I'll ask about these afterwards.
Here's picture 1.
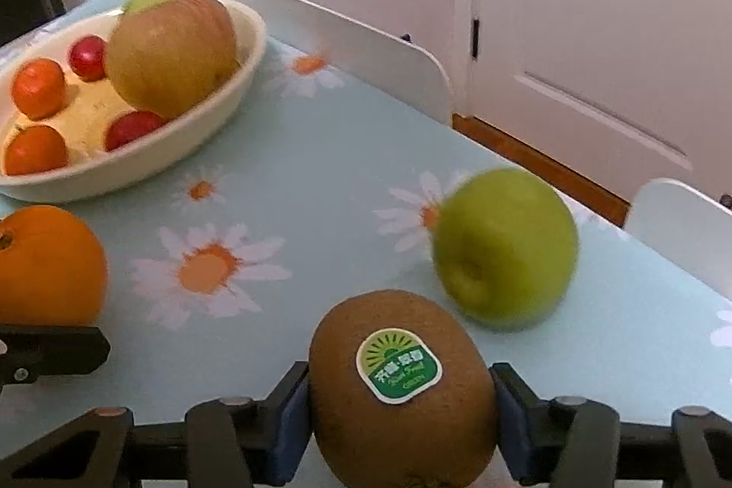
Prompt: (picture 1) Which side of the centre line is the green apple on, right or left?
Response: Right

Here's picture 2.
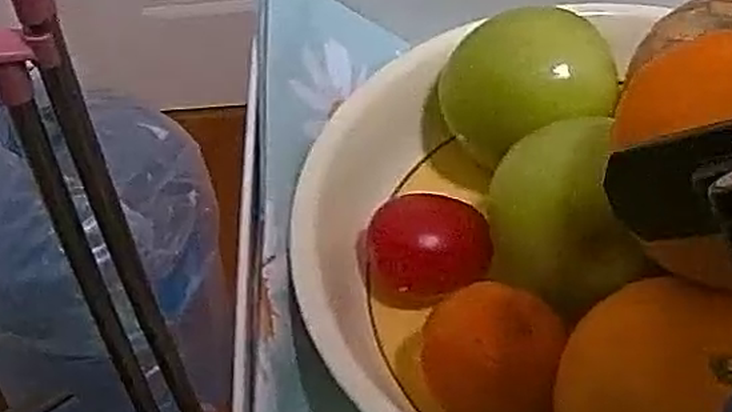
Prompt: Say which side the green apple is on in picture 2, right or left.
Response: Right

